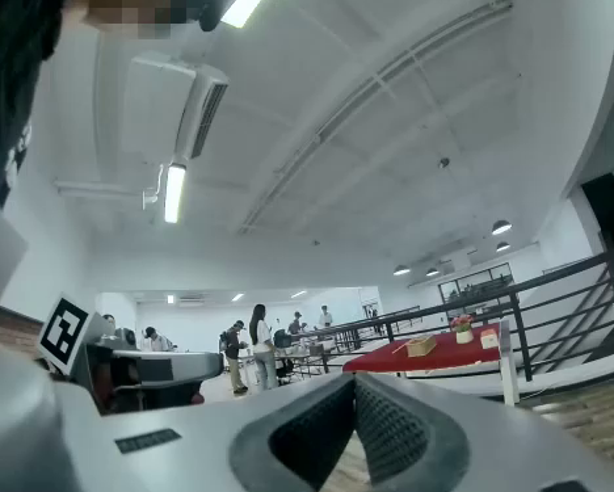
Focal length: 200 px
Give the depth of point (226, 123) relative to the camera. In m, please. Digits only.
2.445
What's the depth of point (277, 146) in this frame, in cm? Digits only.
287.7
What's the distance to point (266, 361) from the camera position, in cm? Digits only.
289.4
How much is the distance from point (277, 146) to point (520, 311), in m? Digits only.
3.556
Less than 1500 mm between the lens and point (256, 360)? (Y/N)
N.
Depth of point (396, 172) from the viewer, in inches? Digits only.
143.3
